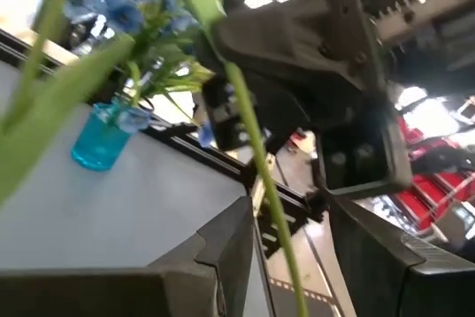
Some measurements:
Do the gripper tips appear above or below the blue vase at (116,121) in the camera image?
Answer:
Below
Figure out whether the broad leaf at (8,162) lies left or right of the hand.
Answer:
Left
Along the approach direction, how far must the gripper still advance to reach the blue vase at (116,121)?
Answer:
Approx. 30.0 cm
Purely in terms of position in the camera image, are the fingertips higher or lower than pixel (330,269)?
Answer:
Higher
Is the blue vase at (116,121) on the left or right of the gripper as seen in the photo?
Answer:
Left
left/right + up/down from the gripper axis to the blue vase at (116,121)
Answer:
22.3 cm to the left; 3.1 cm down
